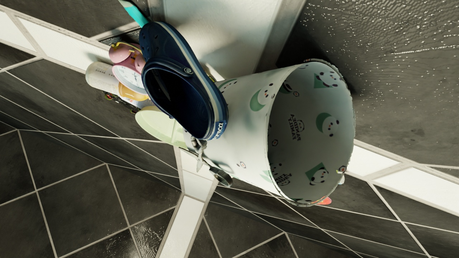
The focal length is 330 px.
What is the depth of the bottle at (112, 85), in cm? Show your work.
Endpoints: (85, 74), (148, 97)
Physical size ≈ 17.1 cm
Size in the image = √((148 − 85)² + (97 − 74)²) = 67 px
Depth = focal length × physical size / size in the image = 330 × 17.1 / 67 = 84.2 cm
